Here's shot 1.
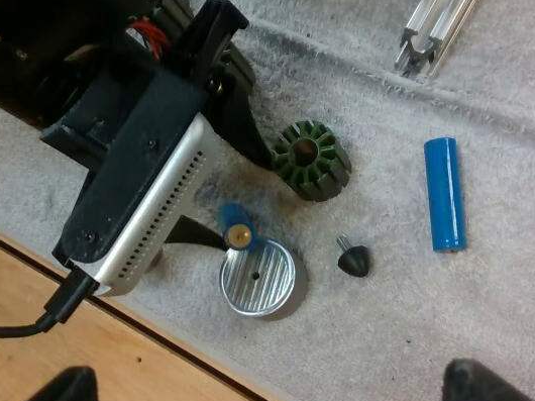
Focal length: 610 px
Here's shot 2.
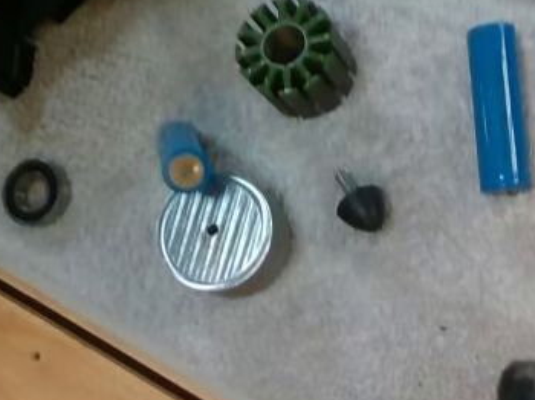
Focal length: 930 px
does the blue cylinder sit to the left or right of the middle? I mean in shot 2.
right
